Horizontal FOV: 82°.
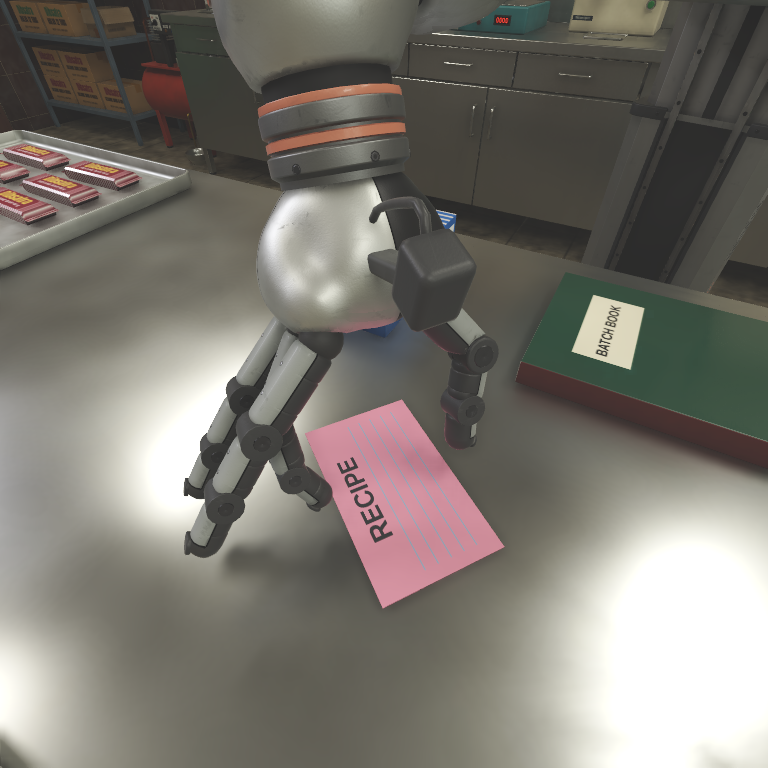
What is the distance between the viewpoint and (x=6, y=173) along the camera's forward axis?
2.066 feet

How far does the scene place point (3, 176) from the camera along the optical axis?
2.057ft

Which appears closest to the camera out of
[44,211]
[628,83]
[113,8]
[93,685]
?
[93,685]

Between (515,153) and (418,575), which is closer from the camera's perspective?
(418,575)

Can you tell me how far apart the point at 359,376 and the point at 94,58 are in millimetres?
4460

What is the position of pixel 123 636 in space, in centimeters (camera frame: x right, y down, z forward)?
(-12.9, 12.5, 21.8)

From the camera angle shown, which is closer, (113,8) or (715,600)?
(715,600)

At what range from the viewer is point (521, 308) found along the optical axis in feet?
1.38

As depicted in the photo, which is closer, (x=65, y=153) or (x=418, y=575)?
(x=418, y=575)

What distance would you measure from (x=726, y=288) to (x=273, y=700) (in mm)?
2519

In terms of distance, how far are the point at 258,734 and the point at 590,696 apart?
0.15m

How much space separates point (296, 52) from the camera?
147mm

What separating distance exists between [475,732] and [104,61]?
4728 mm

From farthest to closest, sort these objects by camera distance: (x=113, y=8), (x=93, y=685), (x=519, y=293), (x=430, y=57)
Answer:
(x=113, y=8) > (x=430, y=57) > (x=519, y=293) > (x=93, y=685)

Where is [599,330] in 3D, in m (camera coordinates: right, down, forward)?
(0.176, -0.044, 0.360)

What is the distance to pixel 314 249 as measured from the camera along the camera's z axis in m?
0.17

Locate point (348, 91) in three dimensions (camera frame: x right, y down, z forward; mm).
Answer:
(-12, -102, 154)

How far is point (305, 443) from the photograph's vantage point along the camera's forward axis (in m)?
0.30

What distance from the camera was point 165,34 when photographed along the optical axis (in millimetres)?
2865

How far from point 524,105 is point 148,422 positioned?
2131mm

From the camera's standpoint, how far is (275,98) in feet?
0.53

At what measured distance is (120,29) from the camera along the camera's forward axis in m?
3.19

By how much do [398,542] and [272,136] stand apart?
8.20 inches
